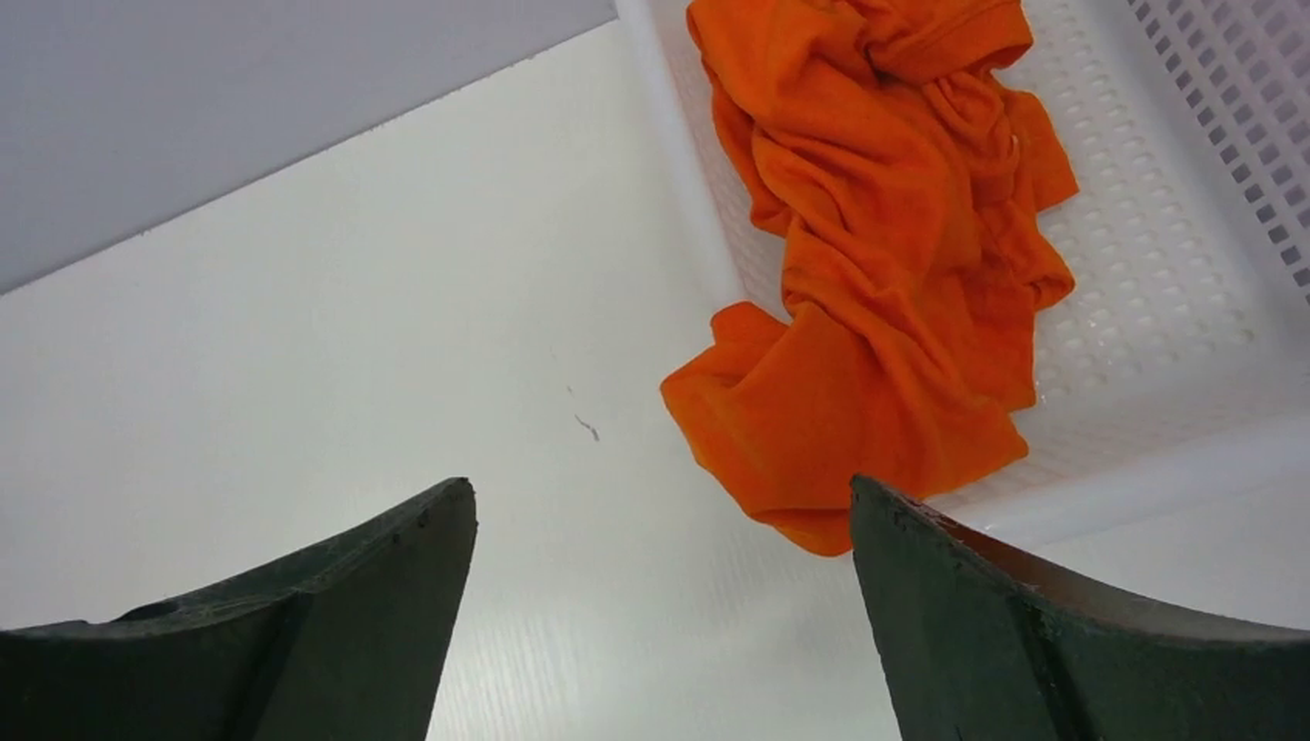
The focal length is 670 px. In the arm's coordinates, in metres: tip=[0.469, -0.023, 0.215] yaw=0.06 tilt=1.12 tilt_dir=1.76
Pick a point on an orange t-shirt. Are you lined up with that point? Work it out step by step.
Orange t-shirt: pixel (881, 278)
Where the gripper would land, going straight down: (769, 543)
Gap right in the picture ≈ 0.058 m
Gap up in the picture ≈ 0.091 m
Picture right, in the arm's axes = (cos(yaw), sin(yaw)) = (cos(0.06), sin(0.06)) = (0.998, 0.060)
Picture up, in the arm's axes = (-sin(yaw), cos(yaw)) = (-0.060, 0.998)
Move = gap right · picture right + gap up · picture up = 0.058 · (0.998, 0.060) + 0.091 · (-0.060, 0.998) = (0.052, 0.094) m
New position = tip + move = (0.469, -0.023) + (0.052, 0.094) = (0.521, 0.071) m
Distance to move = √(0.052² + 0.094²) = 0.107 m
Lined up (within 0.02 m)? 0.107 ≥ 0.02, so no
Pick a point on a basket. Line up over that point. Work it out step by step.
Basket: pixel (1190, 309)
Where the gripper would land, going straight down: (769, 543)
Gap right in the picture ≈ 0.196 m
Gap up in the picture ≈ 0.099 m
Picture right, in the arm's axes = (cos(yaw), sin(yaw)) = (cos(0.06), sin(0.06)) = (0.998, 0.060)
Picture up, in the arm's axes = (-sin(yaw), cos(yaw)) = (-0.060, 0.998)
Move = gap right · picture right + gap up · picture up = 0.196 · (0.998, 0.060) + 0.099 · (-0.060, 0.998) = (0.190, 0.111) m
New position = tip + move = (0.469, -0.023) + (0.190, 0.111) = (0.659, 0.088) m
Distance to move = √(0.190² + 0.111²) = 0.220 m
Lined up to begin with (within 0.02 m)? 0.220 ≥ 0.02, so no
